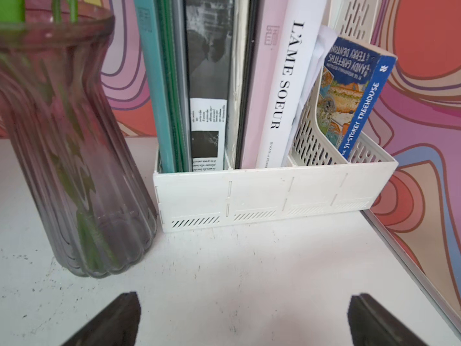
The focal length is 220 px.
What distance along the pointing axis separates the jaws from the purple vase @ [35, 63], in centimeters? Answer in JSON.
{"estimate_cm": 6.4}
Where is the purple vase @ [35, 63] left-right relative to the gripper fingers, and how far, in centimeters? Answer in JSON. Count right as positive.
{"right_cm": -11.3}
